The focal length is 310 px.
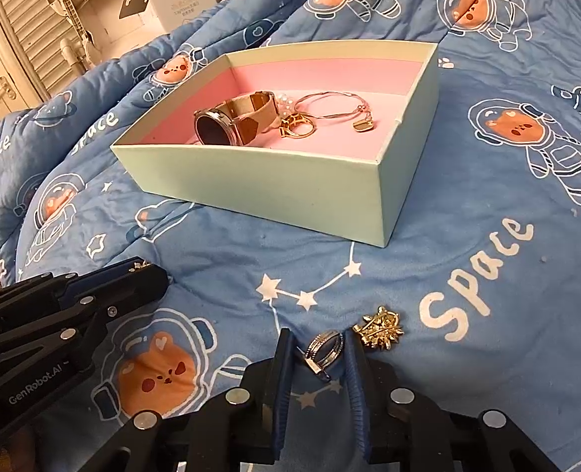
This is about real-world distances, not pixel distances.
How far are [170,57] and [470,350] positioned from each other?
411mm

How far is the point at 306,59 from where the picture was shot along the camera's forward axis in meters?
0.23

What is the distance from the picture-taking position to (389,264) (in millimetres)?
128

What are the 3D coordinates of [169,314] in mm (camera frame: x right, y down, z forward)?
(-62, 38, 143)

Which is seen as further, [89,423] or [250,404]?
[89,423]

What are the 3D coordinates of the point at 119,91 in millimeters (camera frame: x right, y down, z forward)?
(-209, -177, 301)

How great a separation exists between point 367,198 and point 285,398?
0.08 metres

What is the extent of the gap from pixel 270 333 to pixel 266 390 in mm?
42

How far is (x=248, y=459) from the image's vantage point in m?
0.06

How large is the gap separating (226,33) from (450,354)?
358 millimetres

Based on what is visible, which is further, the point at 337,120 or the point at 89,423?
the point at 337,120

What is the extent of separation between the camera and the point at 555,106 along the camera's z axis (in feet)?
0.54

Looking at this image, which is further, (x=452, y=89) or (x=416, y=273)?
(x=452, y=89)

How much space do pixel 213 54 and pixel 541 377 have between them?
0.39 metres

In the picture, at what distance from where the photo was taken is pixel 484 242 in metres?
0.12

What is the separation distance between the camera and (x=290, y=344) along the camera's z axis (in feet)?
0.35

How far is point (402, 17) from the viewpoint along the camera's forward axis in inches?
9.28

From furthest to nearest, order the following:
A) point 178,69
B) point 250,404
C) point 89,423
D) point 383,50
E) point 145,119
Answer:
point 178,69
point 145,119
point 383,50
point 89,423
point 250,404

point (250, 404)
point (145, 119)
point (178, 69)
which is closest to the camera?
point (250, 404)

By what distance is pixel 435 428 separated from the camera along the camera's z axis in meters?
0.06

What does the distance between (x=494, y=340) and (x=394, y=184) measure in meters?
0.08

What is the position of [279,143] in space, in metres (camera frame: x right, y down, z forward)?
(-0.008, -0.066, 0.213)

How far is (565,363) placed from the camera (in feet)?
0.24
